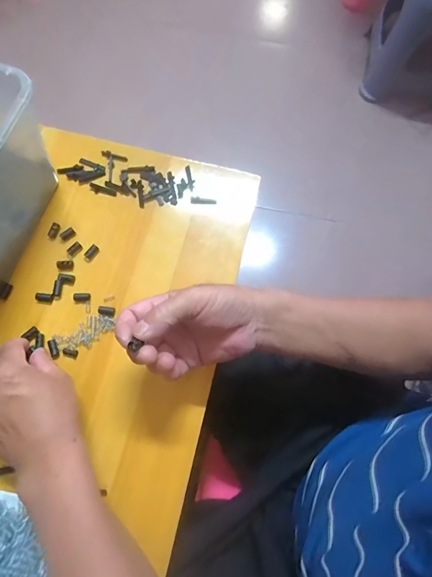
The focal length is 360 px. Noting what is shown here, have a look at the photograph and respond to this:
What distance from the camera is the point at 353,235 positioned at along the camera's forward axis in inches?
60.18

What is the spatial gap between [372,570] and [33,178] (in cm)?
53.2

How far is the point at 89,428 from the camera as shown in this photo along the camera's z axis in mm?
382

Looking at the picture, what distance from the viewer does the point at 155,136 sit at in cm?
176.9

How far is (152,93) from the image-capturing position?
62.75 inches

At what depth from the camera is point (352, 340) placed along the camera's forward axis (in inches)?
13.62

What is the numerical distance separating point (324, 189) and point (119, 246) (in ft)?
4.968

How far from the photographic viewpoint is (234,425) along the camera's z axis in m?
0.487

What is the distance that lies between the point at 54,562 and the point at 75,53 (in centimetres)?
182.0

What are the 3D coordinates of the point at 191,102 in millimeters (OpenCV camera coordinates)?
(-109, -834, 1599)

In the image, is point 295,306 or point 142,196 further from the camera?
point 142,196

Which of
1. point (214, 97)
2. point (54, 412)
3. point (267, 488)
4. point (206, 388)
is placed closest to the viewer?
point (54, 412)

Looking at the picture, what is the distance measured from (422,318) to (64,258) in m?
0.397

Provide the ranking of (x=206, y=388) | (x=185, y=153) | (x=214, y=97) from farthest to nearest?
(x=185, y=153) > (x=214, y=97) > (x=206, y=388)

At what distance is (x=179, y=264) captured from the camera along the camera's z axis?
430 mm

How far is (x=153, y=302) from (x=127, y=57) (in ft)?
5.063

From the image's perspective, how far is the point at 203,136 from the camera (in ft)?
5.652

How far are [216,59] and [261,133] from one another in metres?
0.397

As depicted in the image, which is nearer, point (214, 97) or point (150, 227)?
point (150, 227)

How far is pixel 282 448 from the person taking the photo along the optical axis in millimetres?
461

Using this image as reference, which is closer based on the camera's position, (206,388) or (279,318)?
(279,318)

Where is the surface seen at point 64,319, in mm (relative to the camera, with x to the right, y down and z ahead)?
(-175, 36, 411)

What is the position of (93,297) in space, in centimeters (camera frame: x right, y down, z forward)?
(-14.5, 1.1, 42.0)
